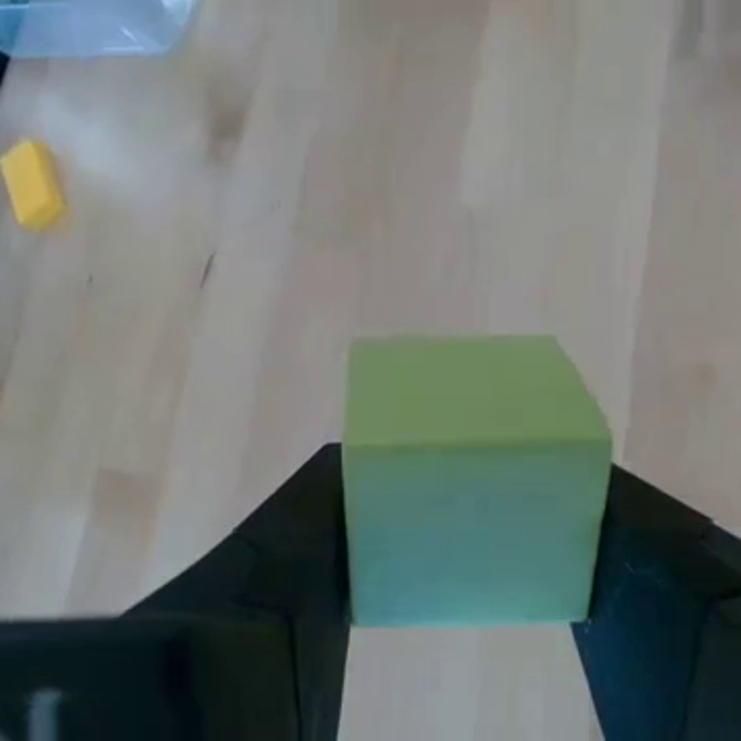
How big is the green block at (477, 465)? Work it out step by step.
Real size ≈ 4.2 cm
Opposite edges: (477, 338), (477, 622)
Size in the image = 622 - 338 = 284 px
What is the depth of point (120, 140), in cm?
44.5
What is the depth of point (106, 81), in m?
0.463
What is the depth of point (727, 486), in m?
0.271
